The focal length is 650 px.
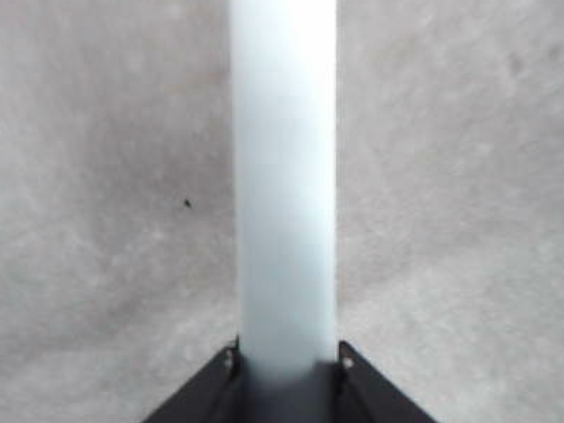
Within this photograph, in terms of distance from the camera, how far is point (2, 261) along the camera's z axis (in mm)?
293

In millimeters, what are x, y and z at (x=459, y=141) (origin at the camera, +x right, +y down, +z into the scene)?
(92, -36, 338)

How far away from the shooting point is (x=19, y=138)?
0.313 m

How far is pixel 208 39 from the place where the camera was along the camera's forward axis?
341mm

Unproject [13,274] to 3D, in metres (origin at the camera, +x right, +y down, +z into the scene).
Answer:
(-0.120, 0.028, 0.291)

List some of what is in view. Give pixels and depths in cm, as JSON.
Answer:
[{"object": "handle", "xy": [281, 147], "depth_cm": 10.8}]

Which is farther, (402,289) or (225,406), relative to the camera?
(402,289)

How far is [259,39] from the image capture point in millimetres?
107

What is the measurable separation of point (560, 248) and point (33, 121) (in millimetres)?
267

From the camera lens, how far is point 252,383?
11.5 centimetres

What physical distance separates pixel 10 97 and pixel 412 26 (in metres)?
0.212

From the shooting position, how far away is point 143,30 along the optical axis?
1.111 ft

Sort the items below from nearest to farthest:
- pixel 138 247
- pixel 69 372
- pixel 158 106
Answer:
pixel 69 372, pixel 138 247, pixel 158 106

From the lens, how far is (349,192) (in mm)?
322

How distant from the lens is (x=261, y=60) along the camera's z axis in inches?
4.22

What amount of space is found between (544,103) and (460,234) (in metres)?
0.093

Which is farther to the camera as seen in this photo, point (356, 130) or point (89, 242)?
point (356, 130)
